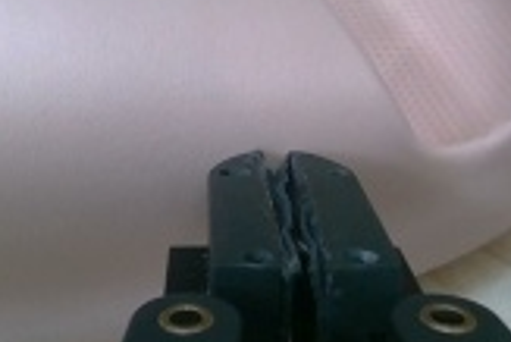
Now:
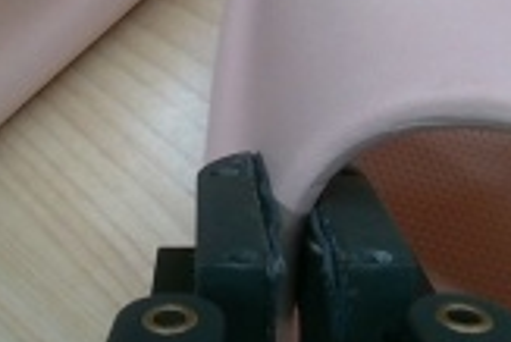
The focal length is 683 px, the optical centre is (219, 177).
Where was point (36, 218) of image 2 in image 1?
out of view
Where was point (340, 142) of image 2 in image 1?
out of view
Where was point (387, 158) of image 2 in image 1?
out of view
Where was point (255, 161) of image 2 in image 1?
on the gripper
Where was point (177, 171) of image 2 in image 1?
out of view
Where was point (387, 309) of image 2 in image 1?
on the gripper
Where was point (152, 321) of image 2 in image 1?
on the gripper
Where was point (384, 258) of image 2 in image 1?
on the gripper
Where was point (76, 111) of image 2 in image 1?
out of view
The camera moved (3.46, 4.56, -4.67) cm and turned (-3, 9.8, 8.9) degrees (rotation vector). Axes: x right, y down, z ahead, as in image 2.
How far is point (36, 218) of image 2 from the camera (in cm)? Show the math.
Same point in image 1: out of view, so can't triangulate
Depth ≈ 18.2 cm
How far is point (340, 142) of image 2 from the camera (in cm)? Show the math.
Same point in image 1: out of view, so can't triangulate
Depth ≈ 9.0 cm
